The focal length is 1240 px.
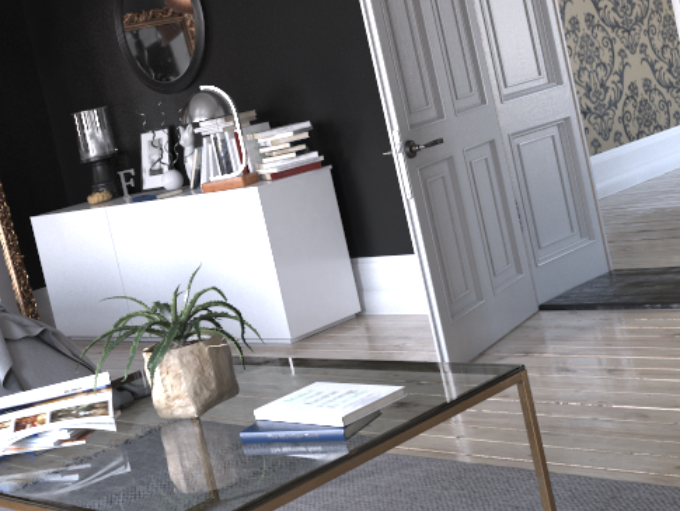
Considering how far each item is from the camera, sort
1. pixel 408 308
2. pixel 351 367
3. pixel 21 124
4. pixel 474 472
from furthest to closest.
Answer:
pixel 21 124
pixel 408 308
pixel 474 472
pixel 351 367

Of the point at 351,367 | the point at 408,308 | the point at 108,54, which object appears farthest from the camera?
the point at 108,54

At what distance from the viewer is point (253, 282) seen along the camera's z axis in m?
6.82

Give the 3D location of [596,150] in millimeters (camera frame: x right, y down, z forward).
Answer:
(1970, -814, 9787)

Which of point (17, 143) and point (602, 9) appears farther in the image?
point (602, 9)

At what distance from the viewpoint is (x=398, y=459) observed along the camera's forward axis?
446cm

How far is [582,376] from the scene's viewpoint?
5042 millimetres

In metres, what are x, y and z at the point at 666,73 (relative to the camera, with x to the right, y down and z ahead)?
(2.70, -1.52, 10.54)

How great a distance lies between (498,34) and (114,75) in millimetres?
3068

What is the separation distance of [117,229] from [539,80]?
274cm

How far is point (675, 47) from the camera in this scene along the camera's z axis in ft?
34.9

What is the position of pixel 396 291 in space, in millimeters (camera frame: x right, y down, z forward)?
(305, 194, 6964)

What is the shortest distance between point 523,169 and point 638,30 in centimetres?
435

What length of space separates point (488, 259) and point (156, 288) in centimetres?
236

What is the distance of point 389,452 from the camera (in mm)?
4587

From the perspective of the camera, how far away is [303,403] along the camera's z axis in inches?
119

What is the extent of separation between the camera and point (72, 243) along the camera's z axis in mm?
8022

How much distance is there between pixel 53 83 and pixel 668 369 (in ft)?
17.9

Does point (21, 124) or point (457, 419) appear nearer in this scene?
point (457, 419)

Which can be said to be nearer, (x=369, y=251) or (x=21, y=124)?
(x=369, y=251)

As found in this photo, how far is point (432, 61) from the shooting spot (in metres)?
5.65

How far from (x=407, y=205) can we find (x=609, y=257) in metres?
1.88

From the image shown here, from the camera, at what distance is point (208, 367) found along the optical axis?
3316mm
